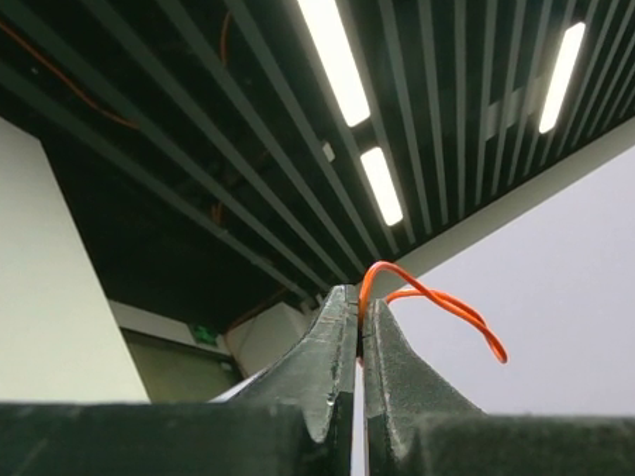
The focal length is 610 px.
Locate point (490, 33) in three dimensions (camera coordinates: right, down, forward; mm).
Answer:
(739, -874, 2529)

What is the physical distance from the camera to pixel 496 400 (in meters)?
0.724

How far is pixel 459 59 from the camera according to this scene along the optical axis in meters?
2.601

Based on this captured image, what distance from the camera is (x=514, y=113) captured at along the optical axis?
3407mm

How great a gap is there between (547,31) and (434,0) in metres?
0.873

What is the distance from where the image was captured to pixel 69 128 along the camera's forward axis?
6.147 feet

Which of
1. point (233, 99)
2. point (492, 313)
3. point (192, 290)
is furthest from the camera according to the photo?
point (192, 290)

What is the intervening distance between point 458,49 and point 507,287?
79.12 inches

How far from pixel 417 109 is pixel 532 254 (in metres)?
2.200

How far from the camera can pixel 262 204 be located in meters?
2.963

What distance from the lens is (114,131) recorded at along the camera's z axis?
2.084m

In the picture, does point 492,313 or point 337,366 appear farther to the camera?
point 492,313

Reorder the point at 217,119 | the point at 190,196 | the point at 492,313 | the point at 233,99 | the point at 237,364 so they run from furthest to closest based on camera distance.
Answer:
the point at 237,364 → the point at 190,196 → the point at 217,119 → the point at 233,99 → the point at 492,313

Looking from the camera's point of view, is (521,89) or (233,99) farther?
(521,89)

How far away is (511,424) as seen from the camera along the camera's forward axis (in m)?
0.034

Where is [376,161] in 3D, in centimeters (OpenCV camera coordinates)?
(30.4, -38.9, 307.0)

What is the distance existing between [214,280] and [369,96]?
152.5 centimetres

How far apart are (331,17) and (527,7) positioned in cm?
108.7

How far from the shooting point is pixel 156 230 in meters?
2.784

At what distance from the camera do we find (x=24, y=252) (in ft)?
4.557

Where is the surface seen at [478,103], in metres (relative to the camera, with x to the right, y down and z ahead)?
(0.831, -0.695, 3.079)

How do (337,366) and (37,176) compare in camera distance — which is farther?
(37,176)

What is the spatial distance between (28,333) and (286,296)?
2909 mm
